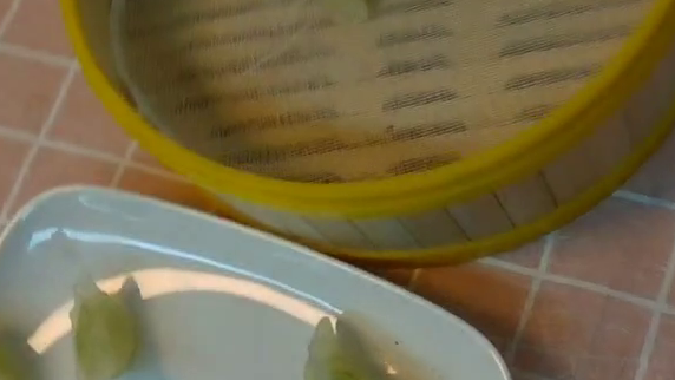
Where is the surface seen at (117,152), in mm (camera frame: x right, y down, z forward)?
(-89, -15, 454)

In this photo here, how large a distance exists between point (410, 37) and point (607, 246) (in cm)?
10.4

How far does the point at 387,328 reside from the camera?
384 millimetres

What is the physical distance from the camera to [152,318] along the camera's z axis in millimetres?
422

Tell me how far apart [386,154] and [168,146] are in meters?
0.073

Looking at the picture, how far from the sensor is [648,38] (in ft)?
1.063

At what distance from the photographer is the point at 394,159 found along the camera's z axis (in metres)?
0.373

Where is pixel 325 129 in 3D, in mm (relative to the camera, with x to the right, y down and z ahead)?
(-4, -22, 388)

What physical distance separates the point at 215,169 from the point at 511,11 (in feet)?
0.387

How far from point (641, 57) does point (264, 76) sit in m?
0.145

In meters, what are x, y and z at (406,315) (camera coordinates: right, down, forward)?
(0.024, 0.045, 0.381)

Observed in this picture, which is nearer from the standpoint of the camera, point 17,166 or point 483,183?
point 483,183

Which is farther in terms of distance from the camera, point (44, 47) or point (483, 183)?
point (44, 47)

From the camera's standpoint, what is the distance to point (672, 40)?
0.334 m

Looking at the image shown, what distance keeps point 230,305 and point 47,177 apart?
0.344ft

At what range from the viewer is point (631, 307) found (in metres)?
0.367

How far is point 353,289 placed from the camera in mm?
391

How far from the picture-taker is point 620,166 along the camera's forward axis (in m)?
0.366

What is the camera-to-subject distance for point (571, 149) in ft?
1.102

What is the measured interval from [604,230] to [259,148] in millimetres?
128
